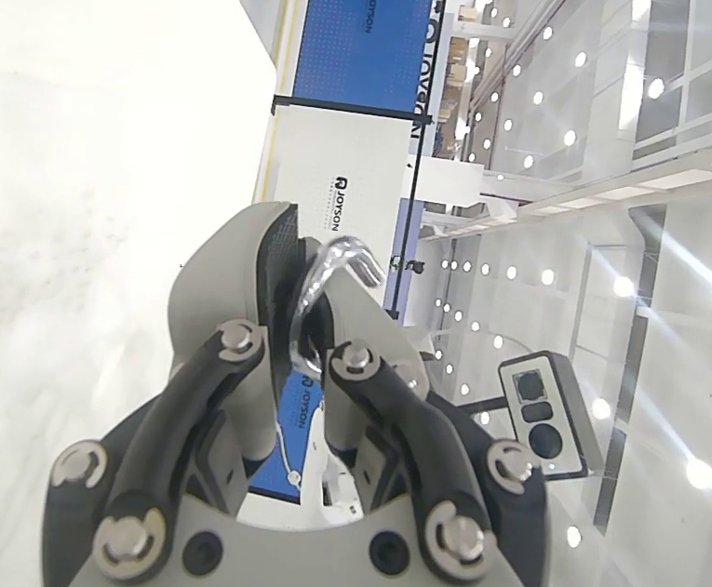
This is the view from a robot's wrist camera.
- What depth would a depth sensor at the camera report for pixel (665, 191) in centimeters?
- Close to 630 cm.
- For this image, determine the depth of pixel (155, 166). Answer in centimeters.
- Roughly 38 cm from the viewpoint.
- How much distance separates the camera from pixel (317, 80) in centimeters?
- It's about 324 cm away.
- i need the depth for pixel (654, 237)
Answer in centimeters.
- Close to 645 cm.
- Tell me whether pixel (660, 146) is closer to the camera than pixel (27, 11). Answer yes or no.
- No.
